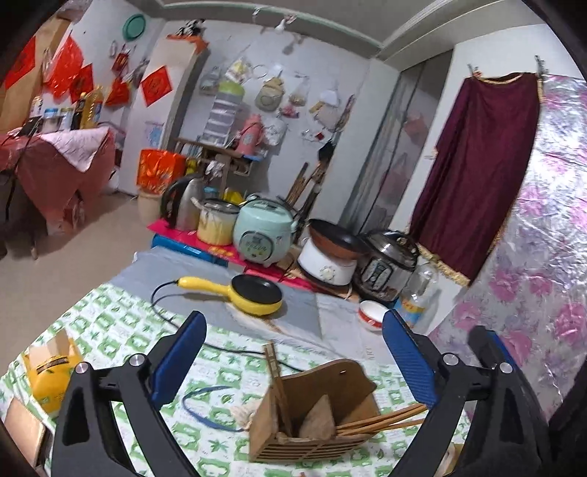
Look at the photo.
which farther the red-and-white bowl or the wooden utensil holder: the red-and-white bowl
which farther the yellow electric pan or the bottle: the bottle
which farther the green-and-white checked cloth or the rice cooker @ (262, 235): the rice cooker
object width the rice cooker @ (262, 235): 213mm
